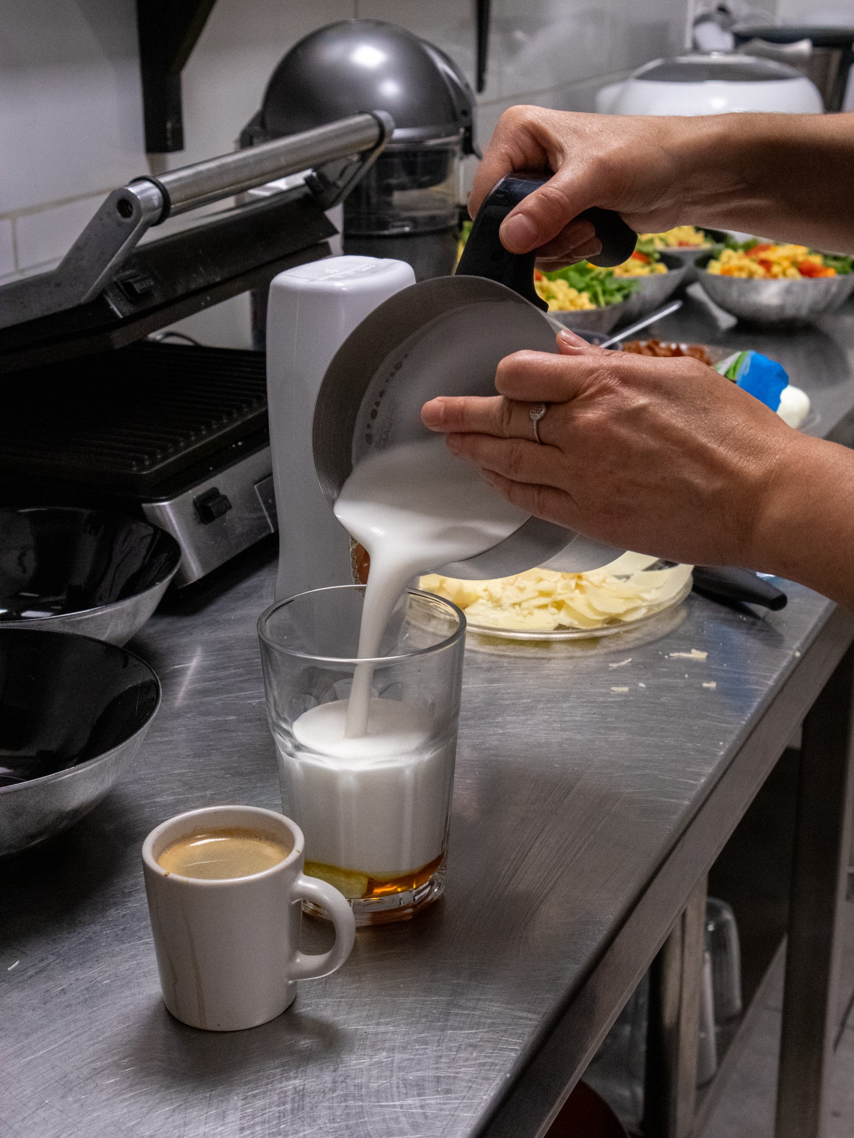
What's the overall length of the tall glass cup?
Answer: 16.2 centimetres
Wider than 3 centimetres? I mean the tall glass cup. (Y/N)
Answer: Y
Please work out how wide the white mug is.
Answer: 8.9 centimetres
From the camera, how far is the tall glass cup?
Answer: 90.2 centimetres
